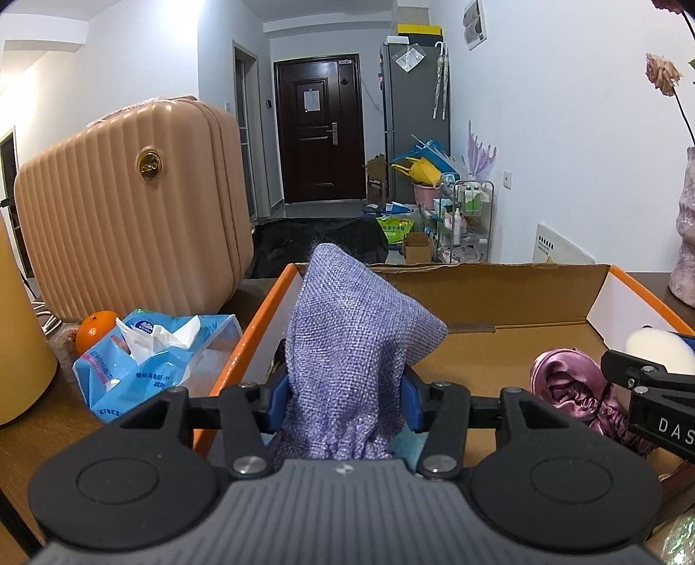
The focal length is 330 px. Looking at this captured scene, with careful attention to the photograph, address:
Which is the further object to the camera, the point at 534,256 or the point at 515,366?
the point at 534,256

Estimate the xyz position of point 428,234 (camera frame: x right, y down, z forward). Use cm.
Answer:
(58.9, -39.8, 226.6)

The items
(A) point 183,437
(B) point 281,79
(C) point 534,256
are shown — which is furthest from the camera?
(B) point 281,79

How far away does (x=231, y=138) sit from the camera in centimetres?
31.6

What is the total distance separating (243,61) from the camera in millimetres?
2888

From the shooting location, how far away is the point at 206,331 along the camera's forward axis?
214 mm

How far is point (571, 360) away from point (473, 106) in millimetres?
2218

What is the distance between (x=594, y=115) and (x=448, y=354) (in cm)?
104.6

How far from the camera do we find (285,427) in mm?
121

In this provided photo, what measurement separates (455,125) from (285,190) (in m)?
2.829

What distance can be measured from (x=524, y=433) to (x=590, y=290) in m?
0.291

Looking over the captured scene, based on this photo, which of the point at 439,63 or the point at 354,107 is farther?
the point at 354,107

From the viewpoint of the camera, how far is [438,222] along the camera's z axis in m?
2.070

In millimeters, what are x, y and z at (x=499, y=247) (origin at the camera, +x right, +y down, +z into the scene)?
(867, -245, 1687)

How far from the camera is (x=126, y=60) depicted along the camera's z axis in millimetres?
1749

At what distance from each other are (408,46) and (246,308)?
280.7 centimetres

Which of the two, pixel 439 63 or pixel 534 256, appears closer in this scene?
pixel 534 256

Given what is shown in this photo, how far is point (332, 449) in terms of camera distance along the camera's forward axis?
113 mm

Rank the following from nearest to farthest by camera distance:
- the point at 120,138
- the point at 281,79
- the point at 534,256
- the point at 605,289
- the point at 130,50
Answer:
1. the point at 120,138
2. the point at 605,289
3. the point at 534,256
4. the point at 130,50
5. the point at 281,79

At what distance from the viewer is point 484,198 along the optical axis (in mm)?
1673

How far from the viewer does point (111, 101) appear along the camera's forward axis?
1.905 meters

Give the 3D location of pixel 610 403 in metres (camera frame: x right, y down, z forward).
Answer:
(0.166, 0.071, 0.144)

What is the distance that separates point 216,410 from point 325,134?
457.4 cm
